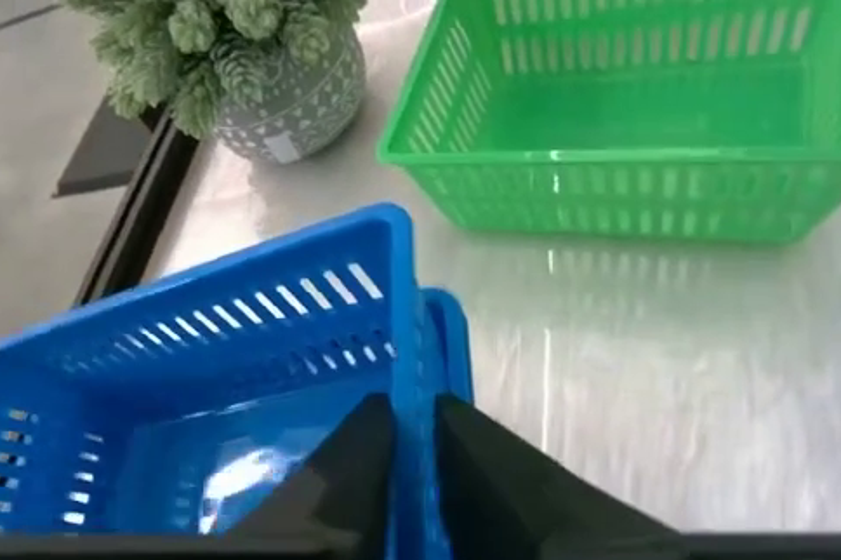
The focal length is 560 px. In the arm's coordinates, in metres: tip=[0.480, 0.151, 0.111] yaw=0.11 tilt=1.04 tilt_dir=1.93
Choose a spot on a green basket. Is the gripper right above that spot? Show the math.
Green basket: at (635, 122)
Where the gripper would land: (413, 416)
Gap right in the image ≈ 0.082 m
Gap up in the image ≈ 0.159 m
Image right, in the arm's axes = (cos(yaw), sin(yaw)) = (cos(0.11), sin(0.11)) = (0.994, 0.110)
Image up, in the arm's axes = (-sin(yaw), cos(yaw)) = (-0.110, 0.994)
Move = gap right × image right + gap up × image up = 0.082 × (0.994, 0.110) + 0.159 × (-0.110, 0.994) = (0.064, 0.167) m
New position = tip + move = (0.480, 0.151) + (0.064, 0.167) = (0.544, 0.318) m
Distance to move = √(0.064² + 0.167²) = 0.179 m
Lined up (within 0.02 m)? 0.179 ≥ 0.02, so no
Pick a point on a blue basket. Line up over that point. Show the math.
Blue basket: at (202, 400)
Where the gripper would land: (413, 416)
Gap right in the image ≈ -0.091 m
Gap up in the image ≈ 0.046 m
Image right, in the arm's axes = (cos(yaw), sin(yaw)) = (cos(0.11), sin(0.11)) = (0.994, 0.110)
Image up, in the arm's axes = (-sin(yaw), cos(yaw)) = (-0.110, 0.994)
Move = gap right × image right + gap up × image up = -0.091 × (0.994, 0.110) + 0.046 × (-0.110, 0.994) = (-0.096, 0.036) m
New position = tip + move = (0.480, 0.151) + (-0.096, 0.036) = (0.384, 0.187) m
Distance to move = √((-0.096)² + 0.036²) = 0.103 m
Lined up before the move (within 0.02 m)? 0.103 ≥ 0.02, so no
